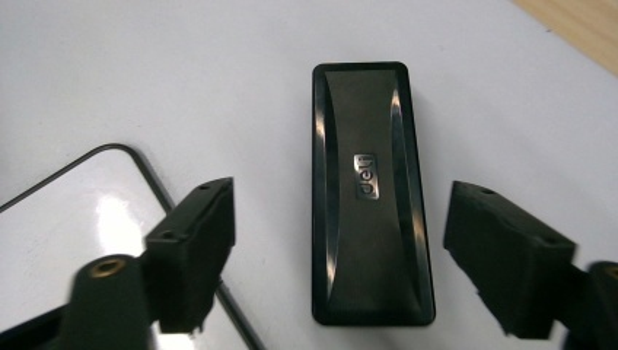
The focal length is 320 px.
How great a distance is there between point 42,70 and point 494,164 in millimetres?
281

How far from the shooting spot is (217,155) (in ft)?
0.578

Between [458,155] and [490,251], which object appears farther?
[458,155]

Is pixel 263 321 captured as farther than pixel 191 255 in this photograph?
Yes

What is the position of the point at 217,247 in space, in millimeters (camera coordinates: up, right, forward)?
(-19, -25, 86)

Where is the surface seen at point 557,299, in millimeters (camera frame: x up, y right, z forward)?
(-26, 53, 67)

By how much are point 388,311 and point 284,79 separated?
13.7 centimetres

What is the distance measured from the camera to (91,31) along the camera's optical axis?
213 mm

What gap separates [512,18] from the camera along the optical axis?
194 mm

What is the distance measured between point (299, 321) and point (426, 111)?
129 mm

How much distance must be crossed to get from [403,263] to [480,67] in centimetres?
13.0

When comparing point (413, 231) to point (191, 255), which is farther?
point (413, 231)

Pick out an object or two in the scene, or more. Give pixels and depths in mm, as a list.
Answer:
- board (66, 219): 167 mm
- eraser (372, 193): 137 mm

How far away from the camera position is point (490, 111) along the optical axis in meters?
0.175

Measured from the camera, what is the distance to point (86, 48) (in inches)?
8.20

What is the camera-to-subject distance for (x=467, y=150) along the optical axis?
168 millimetres

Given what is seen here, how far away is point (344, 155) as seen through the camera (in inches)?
5.64

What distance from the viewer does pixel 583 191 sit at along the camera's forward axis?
15.8cm
